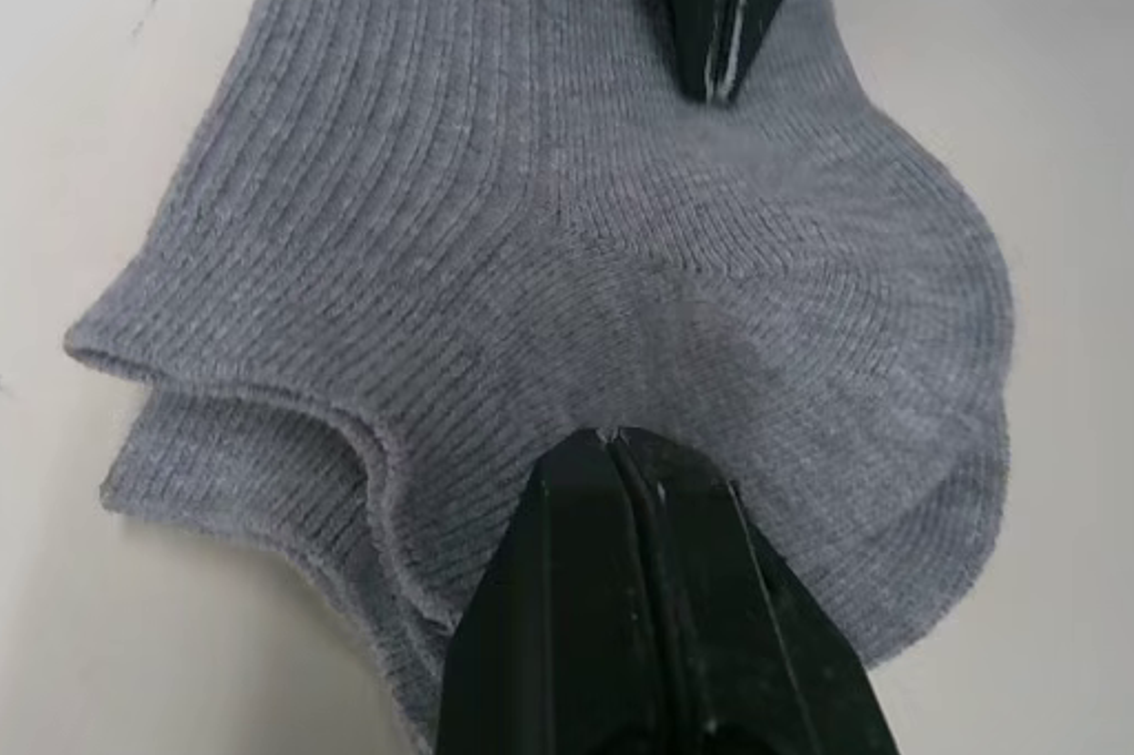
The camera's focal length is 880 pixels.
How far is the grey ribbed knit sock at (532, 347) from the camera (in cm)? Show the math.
True size ≈ 10.8 cm
Edge pixels: (86, 315), (1001, 381)
Apparent size = sqrt((1001 - 86)^2 + (381 - 315)^2) = 917 px
Distance from the camera = focal length * true size / apparent size = 880 * 10.8 / 917 = 10.4 cm
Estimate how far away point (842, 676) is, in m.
0.06
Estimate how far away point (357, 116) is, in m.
0.12
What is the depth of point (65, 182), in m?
0.13
